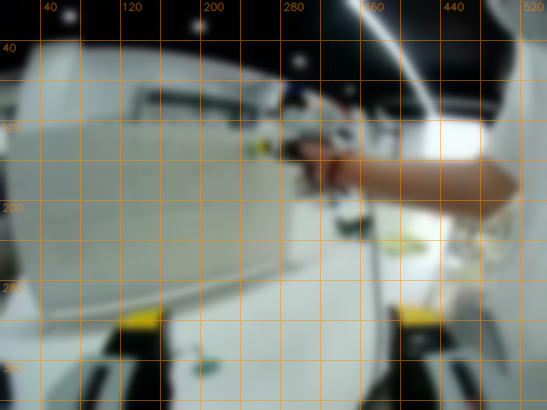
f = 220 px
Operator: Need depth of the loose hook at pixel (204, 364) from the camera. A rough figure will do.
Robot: 26 centimeters
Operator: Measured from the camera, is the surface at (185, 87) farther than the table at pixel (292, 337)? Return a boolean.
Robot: true
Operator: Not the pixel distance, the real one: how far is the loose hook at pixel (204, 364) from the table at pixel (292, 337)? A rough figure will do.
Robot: 17 centimeters
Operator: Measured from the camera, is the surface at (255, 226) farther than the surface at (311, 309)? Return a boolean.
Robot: true
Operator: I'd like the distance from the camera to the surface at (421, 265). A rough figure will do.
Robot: 63 centimeters
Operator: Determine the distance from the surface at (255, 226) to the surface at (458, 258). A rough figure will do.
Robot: 350 centimeters
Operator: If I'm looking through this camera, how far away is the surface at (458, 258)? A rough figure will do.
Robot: 242 centimeters
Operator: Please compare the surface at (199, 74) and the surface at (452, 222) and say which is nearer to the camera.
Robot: the surface at (452, 222)
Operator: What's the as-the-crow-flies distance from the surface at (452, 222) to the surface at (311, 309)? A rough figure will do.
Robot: 149 centimeters
